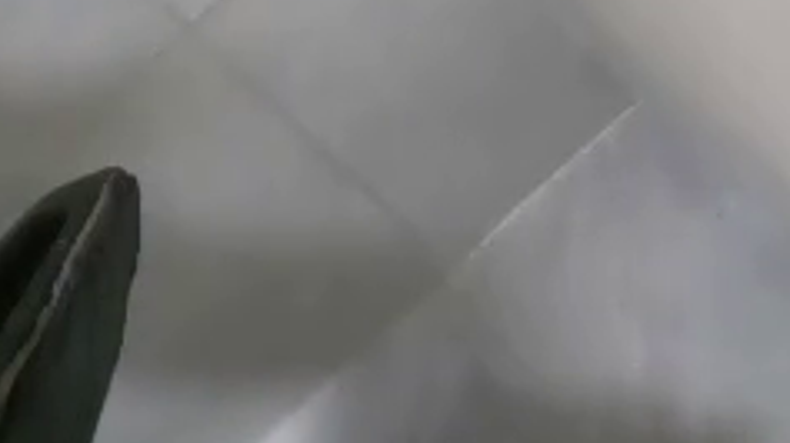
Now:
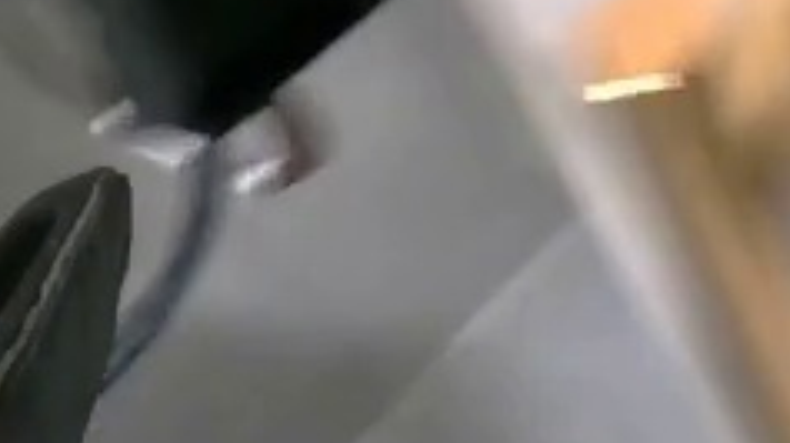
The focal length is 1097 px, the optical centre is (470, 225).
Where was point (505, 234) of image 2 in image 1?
[549, 130]
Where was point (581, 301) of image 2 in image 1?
[618, 196]
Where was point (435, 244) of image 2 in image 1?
[481, 140]
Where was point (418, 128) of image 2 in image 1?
[469, 37]
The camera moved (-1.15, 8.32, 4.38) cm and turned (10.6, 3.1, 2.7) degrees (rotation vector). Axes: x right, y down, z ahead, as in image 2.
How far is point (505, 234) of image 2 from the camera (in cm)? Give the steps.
In image 1: (549, 130)
Lens distortion: small
Corrected for the turn = (549, 130) rotated by (-10.6, -3.1, -2.7) degrees = (490, 331)
Disparity in y = 331 - 234 = 97 px
Pixels from centre = 331 - 225 = 106 px
Depth = (focal length * move down - pixels from centre * move ahead) / disparity = (1097 * 8.32 - 106 * 4.38) / 97 = (9127.04 - 464.28) / 97 = 8662.76 / 97 = 89.3 cm
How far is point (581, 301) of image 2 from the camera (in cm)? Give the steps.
In image 1: (618, 196)
Lens distortion: small
Corrected for the turn = (618, 196) rotated by (-10.6, -3.1, -2.7) degrees = (562, 394)
Disparity in y = 394 - 301 = 93 px
Pixels from centre = 394 - 225 = 169 px
Depth = (focal length * move down - pixels from centre * move ahead) / disparity = (1097 * 8.32 - 169 * 4.38) / 93 = (9127.04 - 740.22) / 93 = 8386.82 / 93 = 90.2 cm
